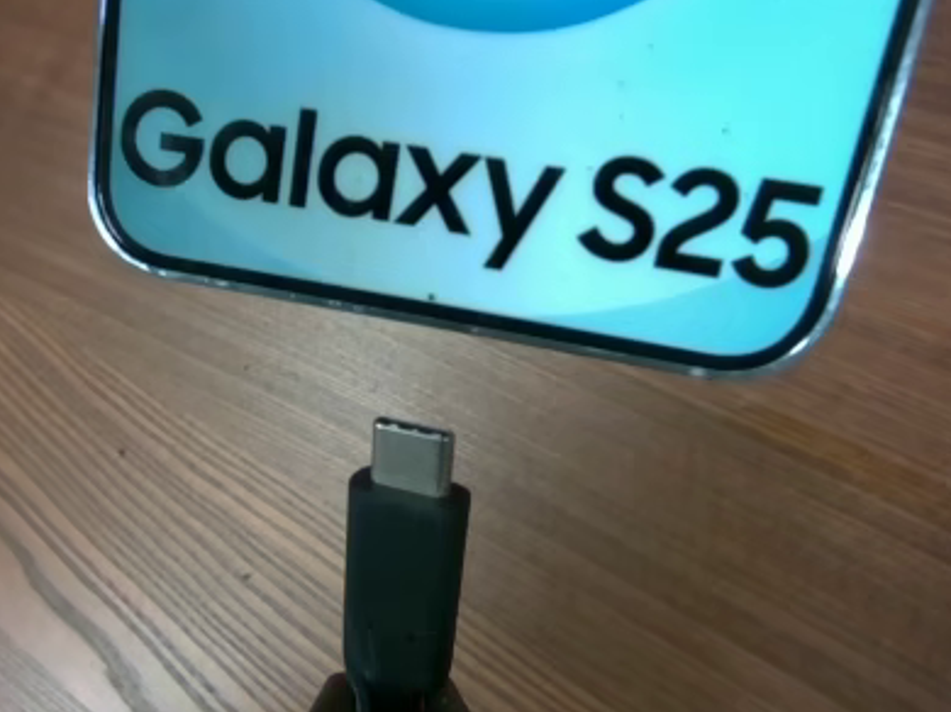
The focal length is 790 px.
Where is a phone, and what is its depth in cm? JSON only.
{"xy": [559, 167], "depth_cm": 6.5}
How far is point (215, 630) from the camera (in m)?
0.379
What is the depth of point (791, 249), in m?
0.063
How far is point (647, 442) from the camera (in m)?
0.332
